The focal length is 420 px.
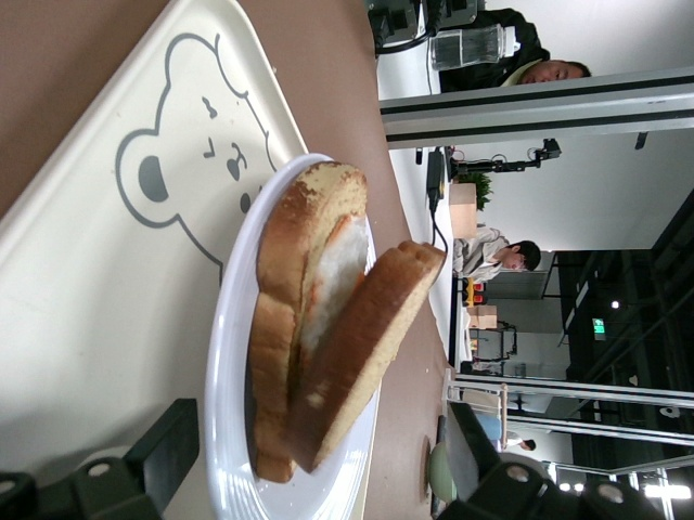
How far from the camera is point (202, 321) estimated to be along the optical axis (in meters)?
0.18

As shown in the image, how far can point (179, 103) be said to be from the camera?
16.9cm

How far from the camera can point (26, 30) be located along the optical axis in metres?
0.12

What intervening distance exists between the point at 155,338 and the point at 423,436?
0.80 metres

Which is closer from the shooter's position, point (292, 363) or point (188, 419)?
point (188, 419)

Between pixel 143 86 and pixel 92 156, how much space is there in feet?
0.12

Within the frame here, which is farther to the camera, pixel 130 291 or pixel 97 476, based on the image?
pixel 130 291

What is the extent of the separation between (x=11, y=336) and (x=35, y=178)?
44 mm

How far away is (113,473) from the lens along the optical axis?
105 millimetres

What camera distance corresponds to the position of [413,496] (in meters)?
0.74

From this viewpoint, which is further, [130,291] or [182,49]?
[182,49]

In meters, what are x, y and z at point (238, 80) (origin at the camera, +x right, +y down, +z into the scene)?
(-0.056, -0.092, 0.209)

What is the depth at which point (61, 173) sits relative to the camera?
0.12 meters

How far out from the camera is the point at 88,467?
0.11 metres

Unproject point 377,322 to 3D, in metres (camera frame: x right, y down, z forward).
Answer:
(0.011, 0.023, 0.168)

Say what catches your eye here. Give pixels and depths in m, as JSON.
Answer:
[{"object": "plate", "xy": [221, 411], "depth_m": 0.141}]

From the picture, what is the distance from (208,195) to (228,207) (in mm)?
16

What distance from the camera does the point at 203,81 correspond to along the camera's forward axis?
0.18 meters
